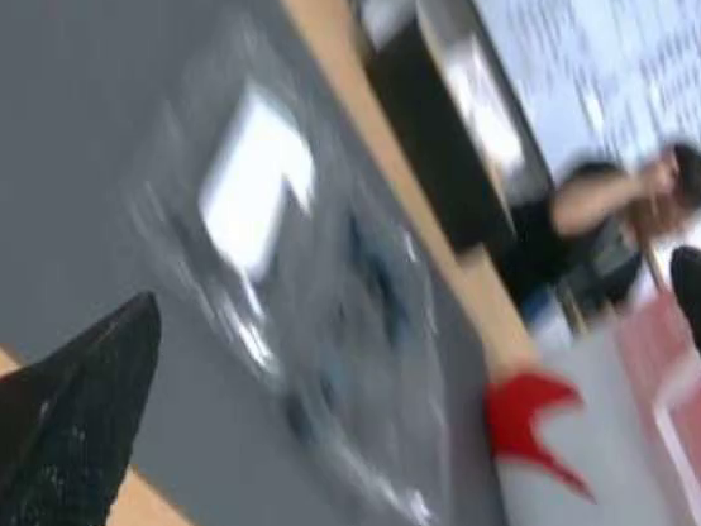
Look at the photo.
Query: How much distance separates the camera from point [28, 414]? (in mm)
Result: Roughly 81 millimetres.
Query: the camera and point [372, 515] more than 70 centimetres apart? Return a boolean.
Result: False
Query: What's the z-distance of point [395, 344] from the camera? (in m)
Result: It's about 0.471 metres away.
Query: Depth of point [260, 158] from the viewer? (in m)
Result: About 0.384 metres from the camera.
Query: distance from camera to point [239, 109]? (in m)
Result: About 0.384 metres.
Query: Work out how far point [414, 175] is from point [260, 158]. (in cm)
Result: About 38.8 centimetres apart.
